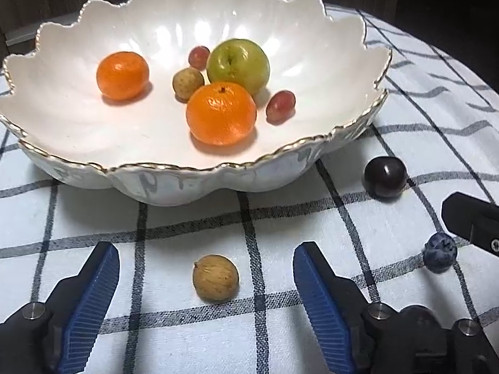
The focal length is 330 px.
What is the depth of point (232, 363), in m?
0.13
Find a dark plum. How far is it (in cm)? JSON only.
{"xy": [386, 176], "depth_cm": 17.9}
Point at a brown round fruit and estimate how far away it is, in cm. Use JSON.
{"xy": [216, 278], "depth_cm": 14.3}
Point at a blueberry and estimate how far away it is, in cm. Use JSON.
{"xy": [441, 252], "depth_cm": 14.1}
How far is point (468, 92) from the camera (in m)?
0.25
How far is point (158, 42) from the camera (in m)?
0.32
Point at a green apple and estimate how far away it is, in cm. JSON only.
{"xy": [238, 66], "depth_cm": 22.5}
